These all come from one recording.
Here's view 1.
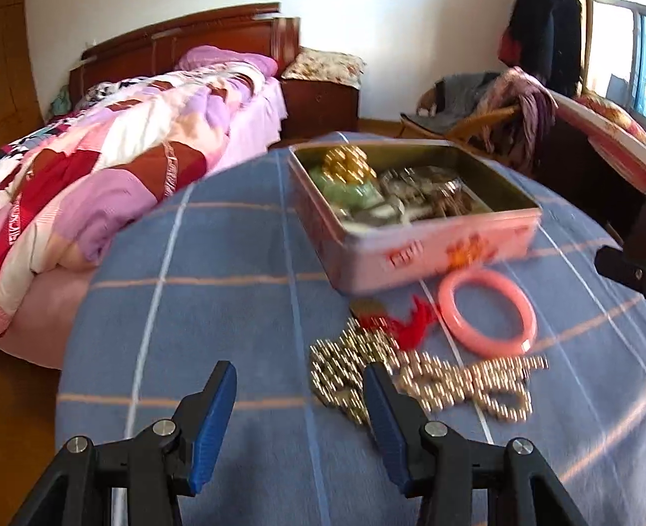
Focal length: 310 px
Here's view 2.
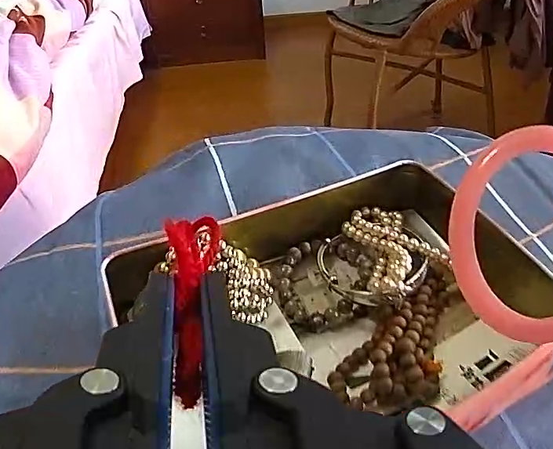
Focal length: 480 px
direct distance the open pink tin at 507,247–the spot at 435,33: 0.947 m
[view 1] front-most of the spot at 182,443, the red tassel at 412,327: the spot at 182,443
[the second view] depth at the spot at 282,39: 2.257 m
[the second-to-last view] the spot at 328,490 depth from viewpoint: 0.107 m
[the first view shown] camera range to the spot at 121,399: 0.124 m
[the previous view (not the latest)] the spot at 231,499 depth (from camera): 0.098 m
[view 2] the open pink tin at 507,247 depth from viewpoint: 0.237 m
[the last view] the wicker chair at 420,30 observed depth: 1.025 m
